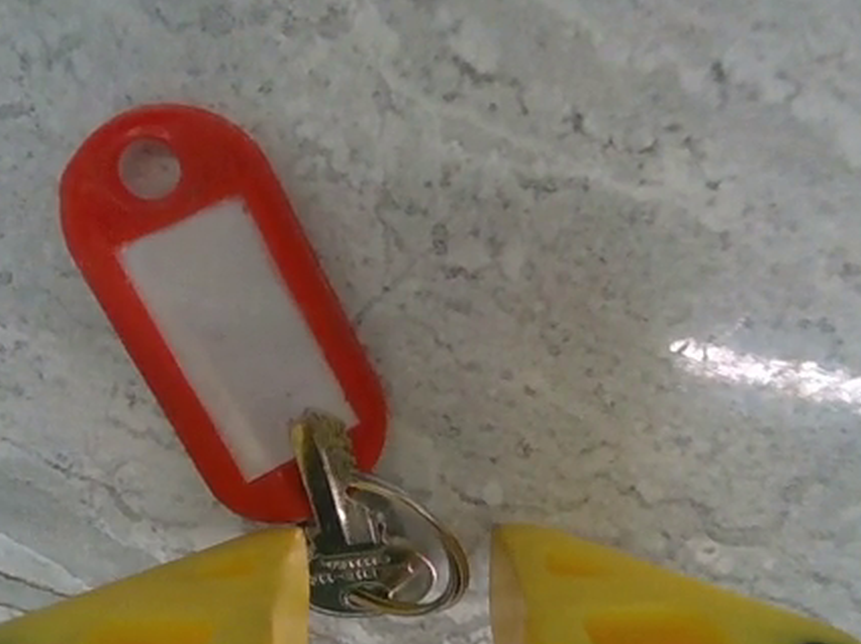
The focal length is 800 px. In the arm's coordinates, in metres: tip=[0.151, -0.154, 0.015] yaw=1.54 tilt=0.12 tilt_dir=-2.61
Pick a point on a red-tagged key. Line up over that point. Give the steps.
Red-tagged key: pixel (201, 269)
Going straight down, the gripper lands at: (397, 546)
Gap right in the image ~ -0.021 m
Gap up in the image ~ 0.035 m
Image right, in the arm's axes = (cos(yaw), sin(yaw)) = (cos(1.54), sin(1.54)) = (0.031, 1.000)
Image up, in the arm's axes = (-sin(yaw), cos(yaw)) = (-1.000, 0.031)
Move = gap right * image right + gap up * image up = -0.021 * (0.031, 1.000) + 0.035 * (-1.000, 0.031) = (-0.036, -0.020) m
Target = tip + move = (0.151, -0.154) + (-0.036, -0.020) = (0.115, -0.174) m
Length of the move = sqrt((-0.036)**2 + (-0.020)**2) = 0.041 m
Lined up to begin with (within 0.02 m)? 0.041 >= 0.02, so no
